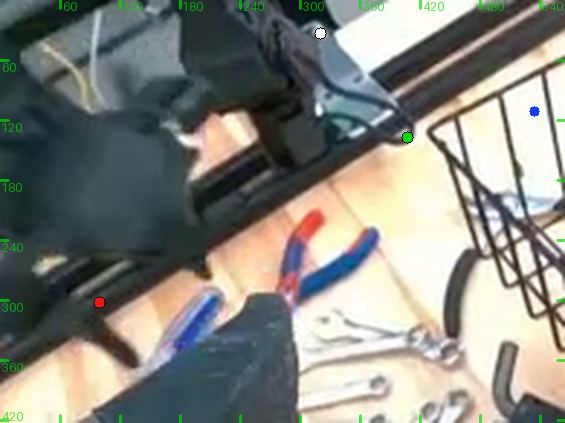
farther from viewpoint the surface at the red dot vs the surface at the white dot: The surface at the white dot
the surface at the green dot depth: 78.3 cm
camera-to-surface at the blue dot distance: 74.5 cm
